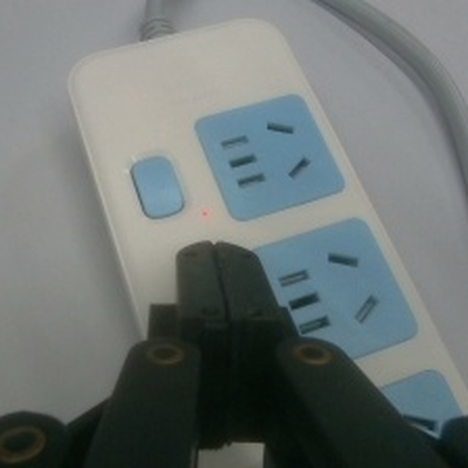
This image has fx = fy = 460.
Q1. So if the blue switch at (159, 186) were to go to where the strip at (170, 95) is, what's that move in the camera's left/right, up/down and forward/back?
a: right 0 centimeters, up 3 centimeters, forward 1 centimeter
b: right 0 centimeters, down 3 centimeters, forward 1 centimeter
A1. a

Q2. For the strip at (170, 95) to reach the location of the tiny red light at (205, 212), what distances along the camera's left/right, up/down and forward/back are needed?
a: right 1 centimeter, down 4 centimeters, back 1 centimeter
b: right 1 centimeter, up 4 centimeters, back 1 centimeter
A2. a

